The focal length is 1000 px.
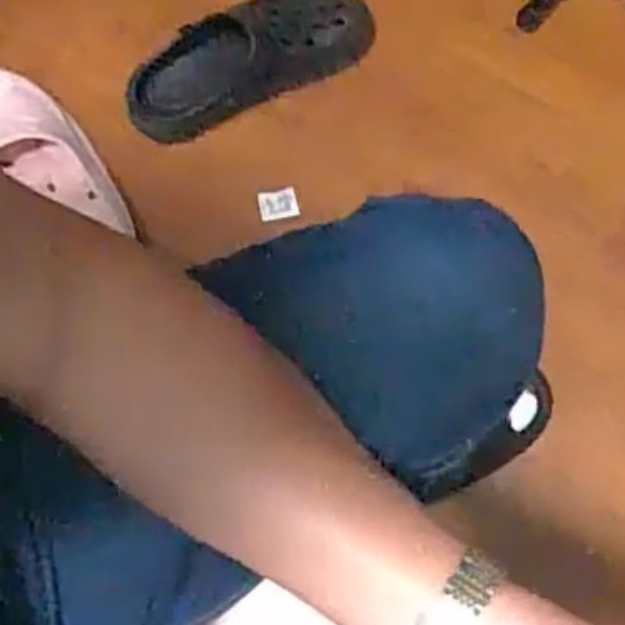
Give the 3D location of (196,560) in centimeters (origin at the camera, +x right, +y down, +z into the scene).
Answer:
(-6.2, 13.5, 55.0)

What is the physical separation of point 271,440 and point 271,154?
63.0cm

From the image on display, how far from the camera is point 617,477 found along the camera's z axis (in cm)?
102.1

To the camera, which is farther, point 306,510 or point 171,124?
point 171,124

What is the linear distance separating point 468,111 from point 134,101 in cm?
37.3

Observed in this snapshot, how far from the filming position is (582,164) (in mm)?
1064

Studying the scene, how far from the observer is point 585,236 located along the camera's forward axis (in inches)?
42.38

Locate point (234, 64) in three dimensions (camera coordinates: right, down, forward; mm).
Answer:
(-75, -243, 972)

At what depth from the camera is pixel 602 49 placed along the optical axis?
3.327ft

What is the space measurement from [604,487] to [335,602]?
649 millimetres

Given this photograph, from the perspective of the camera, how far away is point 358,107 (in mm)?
1160

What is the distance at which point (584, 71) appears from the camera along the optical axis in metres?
1.034

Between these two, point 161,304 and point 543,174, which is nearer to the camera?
point 161,304

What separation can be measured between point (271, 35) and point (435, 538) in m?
0.648

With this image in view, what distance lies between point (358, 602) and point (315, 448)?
0.069 metres

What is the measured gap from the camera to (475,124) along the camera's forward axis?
110.9 cm

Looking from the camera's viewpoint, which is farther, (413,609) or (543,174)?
(543,174)

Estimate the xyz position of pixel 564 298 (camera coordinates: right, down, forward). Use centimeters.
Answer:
(27.8, -1.6, 108.4)

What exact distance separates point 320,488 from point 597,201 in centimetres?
72.3

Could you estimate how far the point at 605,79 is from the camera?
3.368 feet

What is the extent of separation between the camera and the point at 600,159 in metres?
1.054
